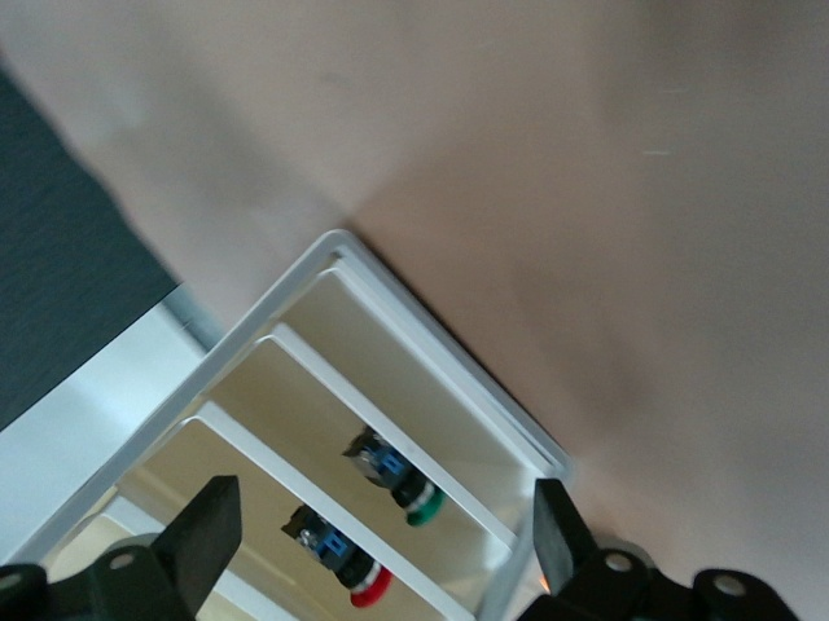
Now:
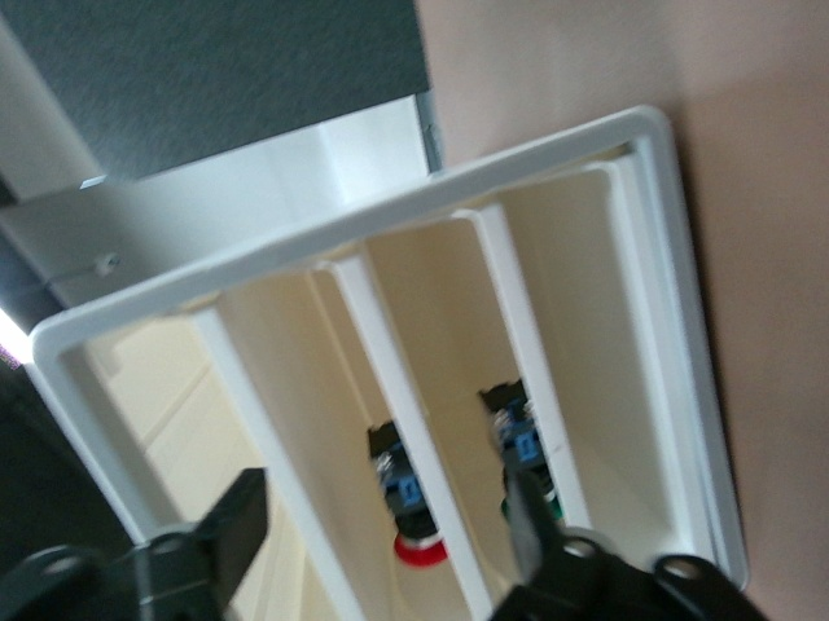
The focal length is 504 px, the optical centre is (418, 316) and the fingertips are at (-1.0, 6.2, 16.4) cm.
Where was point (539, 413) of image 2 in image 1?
[385, 434]
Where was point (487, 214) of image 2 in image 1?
[278, 331]
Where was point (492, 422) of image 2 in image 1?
[361, 463]
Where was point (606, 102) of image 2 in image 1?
[310, 237]
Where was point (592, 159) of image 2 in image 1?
[320, 270]
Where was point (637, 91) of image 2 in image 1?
[322, 223]
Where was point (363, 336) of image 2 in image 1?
[241, 451]
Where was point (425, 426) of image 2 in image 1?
[320, 489]
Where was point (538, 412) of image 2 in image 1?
[383, 434]
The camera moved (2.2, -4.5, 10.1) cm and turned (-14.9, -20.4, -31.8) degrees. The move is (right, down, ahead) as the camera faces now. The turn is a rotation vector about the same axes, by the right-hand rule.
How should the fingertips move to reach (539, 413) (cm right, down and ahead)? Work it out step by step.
Match in image 1: (385, 434)
Lens distortion: small
Corrected for the turn = (385, 434) rotated by (14.9, 20.4, 31.8) degrees = (536, 322)
Shift in y = 322 − 413 = -91 px
Pixels from centre = 322 − 316 = 6 px
Depth = (focal length × move down − pixels from centre × move ahead) ÷ shift = (504 × (-4.5) − 6 × 10.1) ÷ (-91) = (-2268 − 60.6) ÷ (-91) = -2328.6 ÷ (-91) = 25.6 cm
Right of the camera = (x − centre x) × depth ÷ focal length = (539 − 418) × 25.6 ÷ 504 = 6.1 cm
Down from the camera = (y − centre y) × depth ÷ focal length = (413 − 316) × 25.6 ÷ 504 = 4.9 cm
Offset = (right, down, depth) − fingertips = (6.1, 4.9, 25.6) − (-1.0, 6.2, 16.4) = (7.1, -1.3, 9.2) cm
Between the fingers? no
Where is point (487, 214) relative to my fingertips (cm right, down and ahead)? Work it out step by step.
Match in image 1: (278, 331)
Lens distortion: small
Corrected for the turn = (278, 331) rotated by (14.9, 20.4, 31.8) degrees = (501, 176)
Shift in y = 176 − 214 = -38 px
Pixels from centre = 176 − 316 = -140 px
Depth = (focal length × move down − pixels from centre × move ahead) ÷ shift = (504 × (-4.5) − (-140) × 10.1) ÷ (-38) = (-2268 − (-1414)) ÷ (-38) = -854 ÷ (-38) = 22.5 cm
Right of the camera = (x − centre x) × depth ÷ focal length = (487 − 418) × 22.5 ÷ 504 = 3.1 cm
Down from the camera = (y − centre y) × depth ÷ focal length = (214 − 316) × 22.5 ÷ 504 = -4.6 cm
Offset = (right, down, depth) − fingertips = (3.1, -4.6, 22.5) − (-1.0, 6.2, 16.4) = (4.1, -10.8, 6.1) cm
Between the fingers? no
